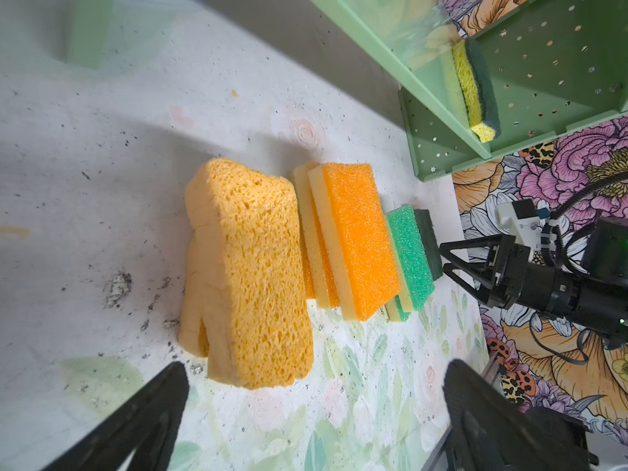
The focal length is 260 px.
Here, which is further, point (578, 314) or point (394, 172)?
point (394, 172)

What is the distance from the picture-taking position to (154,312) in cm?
16.0

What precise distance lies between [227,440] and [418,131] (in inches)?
20.78

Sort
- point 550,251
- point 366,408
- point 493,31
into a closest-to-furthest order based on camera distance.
point 366,408 < point 550,251 < point 493,31

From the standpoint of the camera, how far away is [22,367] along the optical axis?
4.75 inches

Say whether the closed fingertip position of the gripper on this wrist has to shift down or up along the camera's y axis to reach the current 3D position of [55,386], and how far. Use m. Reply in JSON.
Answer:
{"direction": "down", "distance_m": 0.018}

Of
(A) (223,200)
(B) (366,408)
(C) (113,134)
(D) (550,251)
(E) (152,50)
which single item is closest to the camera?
(A) (223,200)

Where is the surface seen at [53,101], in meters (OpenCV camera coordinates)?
(-0.139, -0.067, 0.142)

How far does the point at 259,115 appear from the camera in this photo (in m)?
0.246

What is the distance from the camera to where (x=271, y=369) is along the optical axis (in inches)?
5.40

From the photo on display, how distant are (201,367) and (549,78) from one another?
548 mm

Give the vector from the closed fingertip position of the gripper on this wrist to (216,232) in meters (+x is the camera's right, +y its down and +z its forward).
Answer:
(-0.049, -0.050, 0.038)

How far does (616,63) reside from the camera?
1.075 ft

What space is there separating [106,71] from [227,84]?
88 mm

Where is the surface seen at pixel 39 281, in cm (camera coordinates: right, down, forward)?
(-13.0, 2.0, 12.8)

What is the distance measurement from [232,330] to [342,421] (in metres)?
0.188

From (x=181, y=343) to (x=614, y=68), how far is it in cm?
56.1

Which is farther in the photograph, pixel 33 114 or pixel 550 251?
pixel 550 251

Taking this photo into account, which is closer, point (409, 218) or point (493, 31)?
point (409, 218)

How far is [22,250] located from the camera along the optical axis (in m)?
0.126

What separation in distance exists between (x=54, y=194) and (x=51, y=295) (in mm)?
48

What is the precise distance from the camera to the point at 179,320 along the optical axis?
16.9 cm

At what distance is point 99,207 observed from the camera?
14.9 cm

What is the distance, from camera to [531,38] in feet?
1.271

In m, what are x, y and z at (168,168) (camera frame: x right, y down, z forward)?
(-0.098, -0.043, 0.179)

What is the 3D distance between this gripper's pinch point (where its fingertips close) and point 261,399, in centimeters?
12.8

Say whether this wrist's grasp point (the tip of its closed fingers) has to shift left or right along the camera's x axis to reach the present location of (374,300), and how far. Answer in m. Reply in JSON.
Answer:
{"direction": "right", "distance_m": 0.048}
